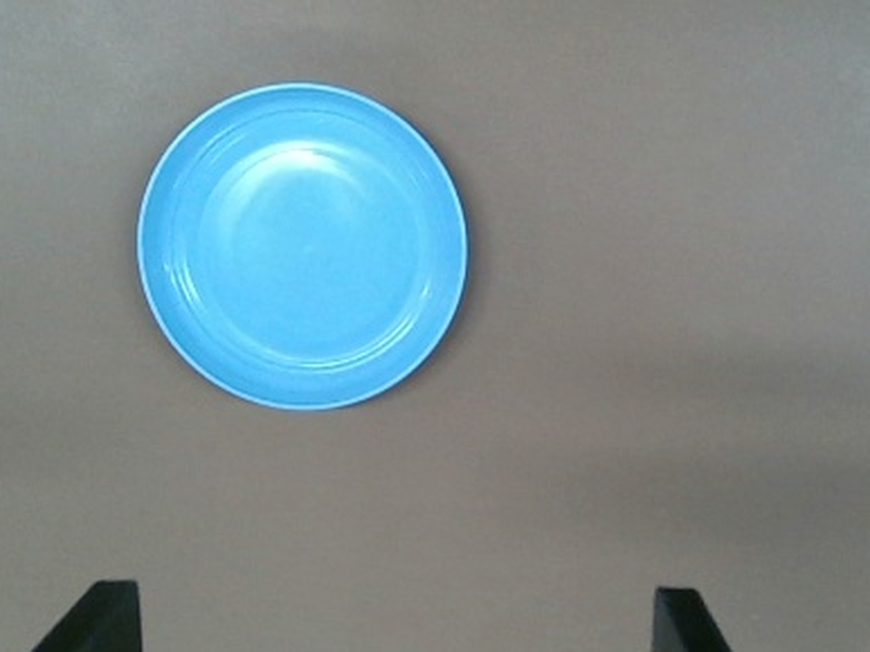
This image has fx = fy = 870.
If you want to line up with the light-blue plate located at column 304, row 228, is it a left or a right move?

left

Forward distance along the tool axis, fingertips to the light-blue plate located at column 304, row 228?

39 centimetres

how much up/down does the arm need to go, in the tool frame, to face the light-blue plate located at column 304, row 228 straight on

up by 5 centimetres

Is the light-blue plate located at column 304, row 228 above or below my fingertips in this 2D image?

above

